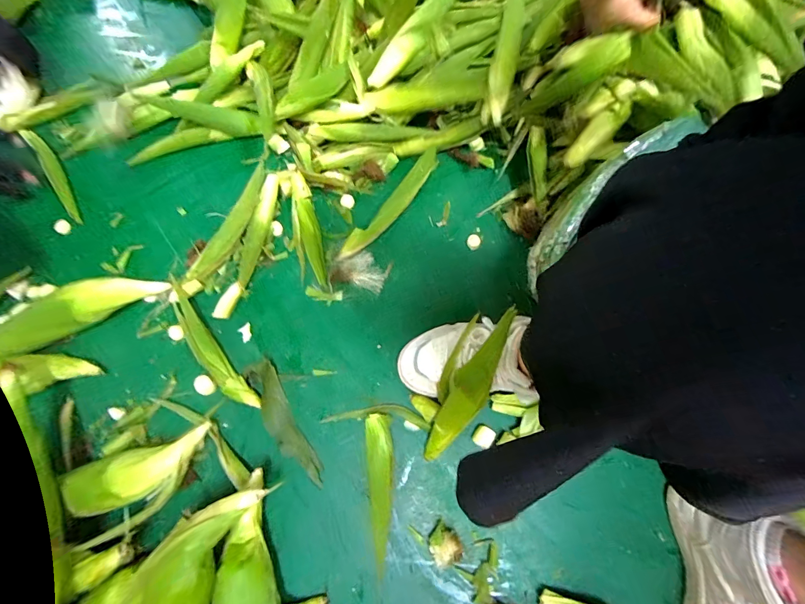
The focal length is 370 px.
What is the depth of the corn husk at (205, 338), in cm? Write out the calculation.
Edges: (171, 281), (260, 407)
True size ≈ 23.2 cm
Size in pixels = √((260 − 171)² + (407 − 281)²) = 154 px
Distance from the camera = focal length × true size ÷ size in pixels = 370 × 23.2 ÷ 154 = 55.7 cm
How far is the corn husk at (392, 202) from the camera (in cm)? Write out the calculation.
Edges: (436, 150), (339, 258)
True size ≈ 24.4 cm
Size in pixels = √((436 − 339)² + (258 − 150)²) = 145 px
Distance from the camera = focal length × true size ÷ size in pixels = 370 × 24.4 ÷ 145 = 62.3 cm
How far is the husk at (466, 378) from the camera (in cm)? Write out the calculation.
Edges: (513, 308), (426, 459)
True size ≈ 22.6 cm
Size in pixels = √((513 − 426)² + (459 − 308)²) = 174 px
Distance from the camera = focal length × true size ÷ size in pixels = 370 × 22.6 ÷ 174 = 48.1 cm
